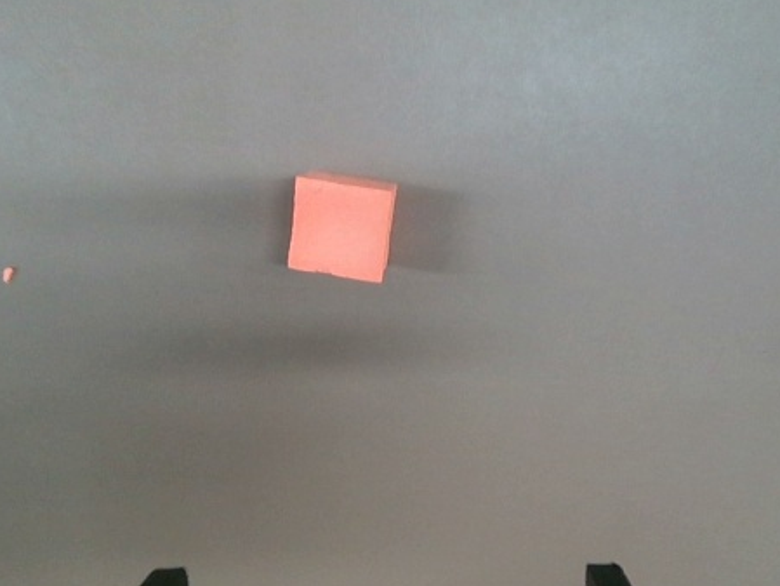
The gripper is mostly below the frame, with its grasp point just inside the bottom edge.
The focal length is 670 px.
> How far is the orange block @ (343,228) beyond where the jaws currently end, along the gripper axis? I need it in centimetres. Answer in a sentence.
The approach depth from the fingertips to the orange block @ (343,228) is about 27.3 cm.
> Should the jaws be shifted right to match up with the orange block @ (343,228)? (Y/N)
N
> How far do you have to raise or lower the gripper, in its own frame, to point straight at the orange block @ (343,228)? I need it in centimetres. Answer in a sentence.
Aligning the fingers with the orange block @ (343,228), as seen in the wrist camera, takes a vertical move of 9.3 cm up.
